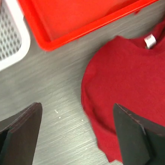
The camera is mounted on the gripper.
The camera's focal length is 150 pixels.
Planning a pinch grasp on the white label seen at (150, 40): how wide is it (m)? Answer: Measured across, the white label seen at (150, 40) comes to 0.023 metres.
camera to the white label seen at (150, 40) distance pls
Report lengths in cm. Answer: The white label seen at (150, 40) is at a depth of 30.9 centimetres.
